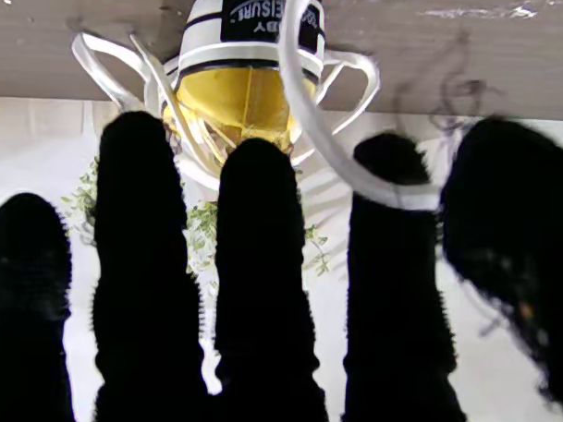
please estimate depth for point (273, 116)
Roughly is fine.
22 centimeters
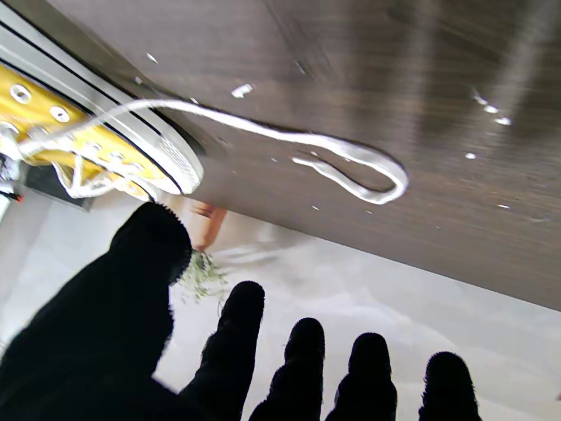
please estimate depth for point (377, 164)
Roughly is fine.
20 centimeters
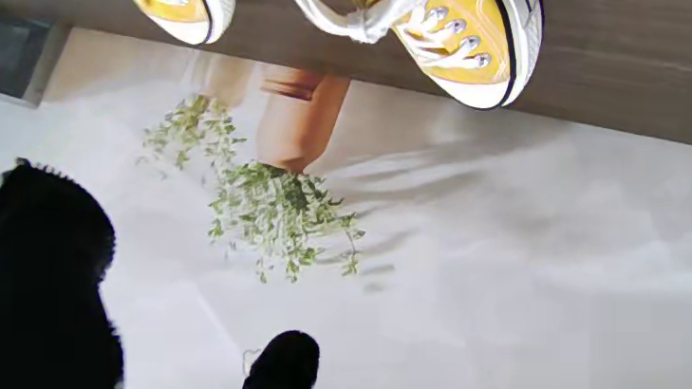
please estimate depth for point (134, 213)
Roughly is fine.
57 centimeters
